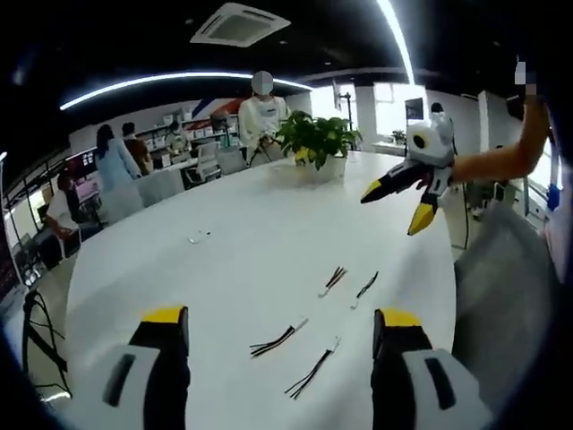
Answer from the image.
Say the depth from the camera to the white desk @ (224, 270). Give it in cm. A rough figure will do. About 36 centimeters from the camera.
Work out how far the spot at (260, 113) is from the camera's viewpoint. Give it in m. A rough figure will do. The spot at (260, 113) sits about 1.40 meters away.
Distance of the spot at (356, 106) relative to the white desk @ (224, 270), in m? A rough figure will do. 5.77 meters
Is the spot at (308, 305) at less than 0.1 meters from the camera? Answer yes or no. No.
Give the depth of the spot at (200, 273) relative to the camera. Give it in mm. About 350 millimeters from the camera.
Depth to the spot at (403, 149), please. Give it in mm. 2743 millimeters.
